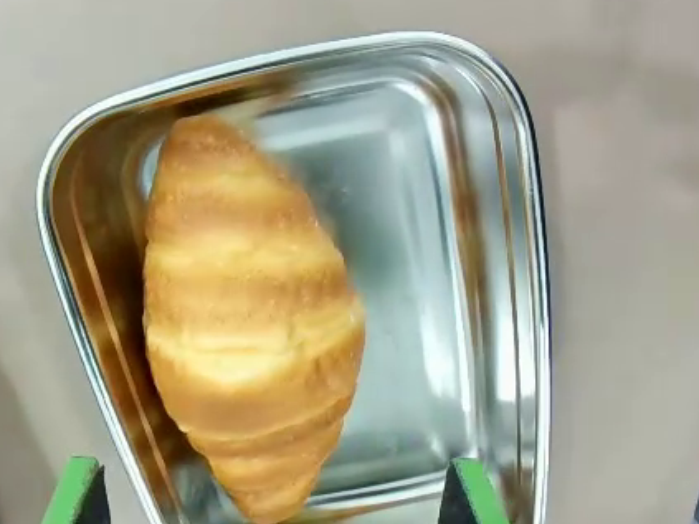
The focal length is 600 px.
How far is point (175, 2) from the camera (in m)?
0.177
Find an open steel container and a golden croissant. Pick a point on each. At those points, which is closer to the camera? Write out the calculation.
Open steel container: pixel (471, 276), depth ≈ 19.8 cm
Golden croissant: pixel (252, 336), depth ≈ 16.3 cm
Depths: 16.3 < 19.8
Closer to the camera: golden croissant
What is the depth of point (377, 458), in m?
0.236
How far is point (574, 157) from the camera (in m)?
0.190
